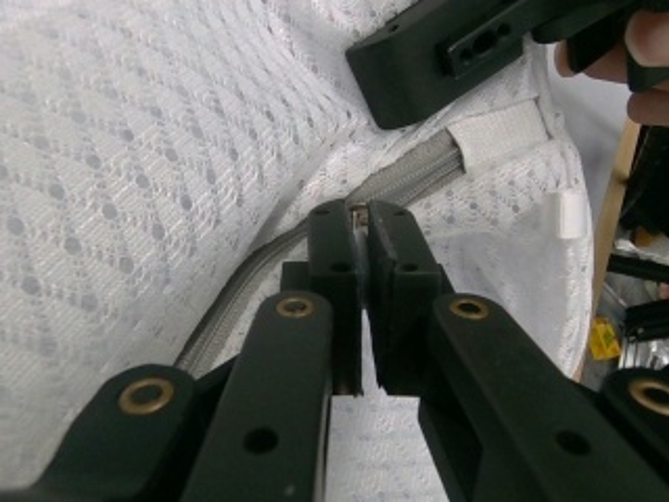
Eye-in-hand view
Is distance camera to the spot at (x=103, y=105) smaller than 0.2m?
yes
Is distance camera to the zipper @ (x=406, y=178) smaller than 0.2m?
yes
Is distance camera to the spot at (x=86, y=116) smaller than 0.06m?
no
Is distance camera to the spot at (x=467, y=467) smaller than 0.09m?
yes
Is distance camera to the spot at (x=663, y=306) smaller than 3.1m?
yes
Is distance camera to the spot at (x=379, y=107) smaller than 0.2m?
yes
